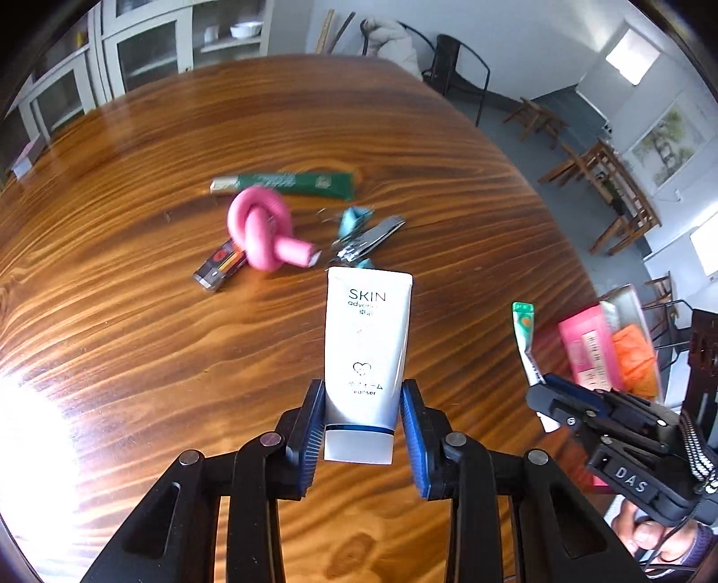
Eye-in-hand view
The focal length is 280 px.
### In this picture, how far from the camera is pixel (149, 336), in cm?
15.4

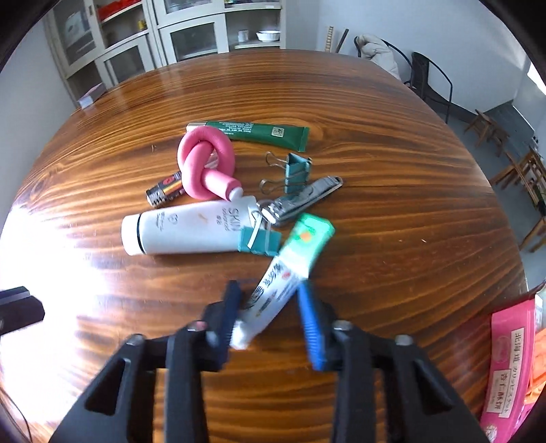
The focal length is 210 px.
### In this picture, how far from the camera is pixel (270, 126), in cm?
18.0

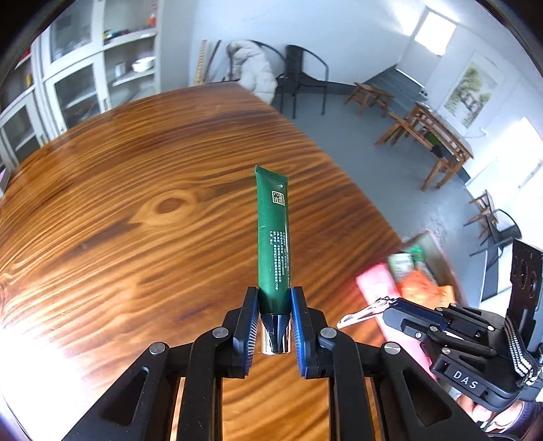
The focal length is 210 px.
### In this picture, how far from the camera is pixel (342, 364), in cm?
6.0

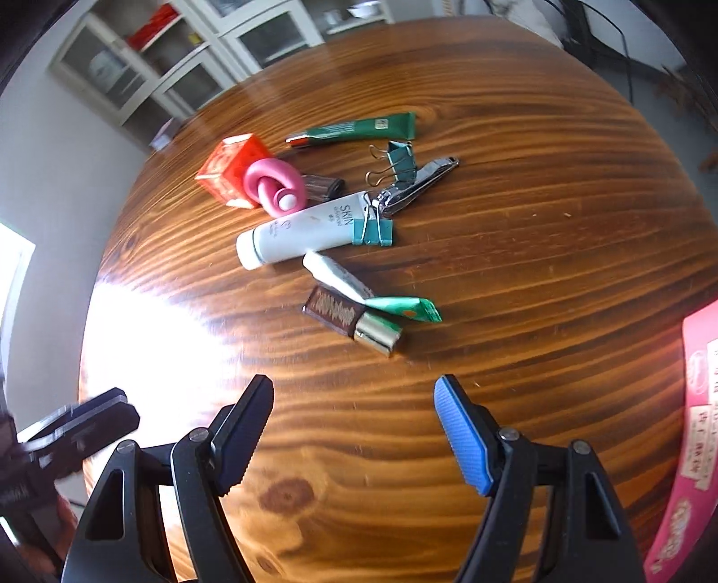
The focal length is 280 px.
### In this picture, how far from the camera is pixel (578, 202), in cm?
13.5

